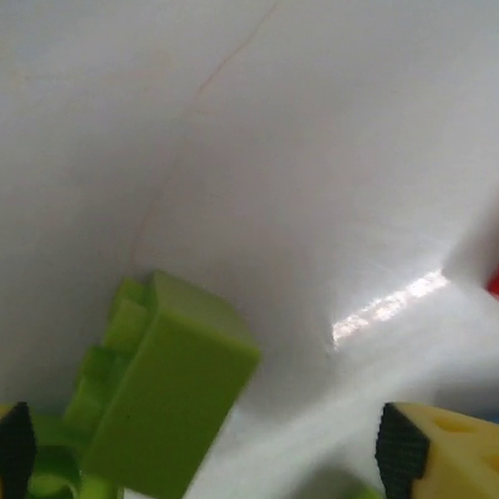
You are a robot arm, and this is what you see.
- Does the tilted lime brick located at [171, 397] lie closer than 3 cm to the tips of the claw? (yes/no)
- Yes.
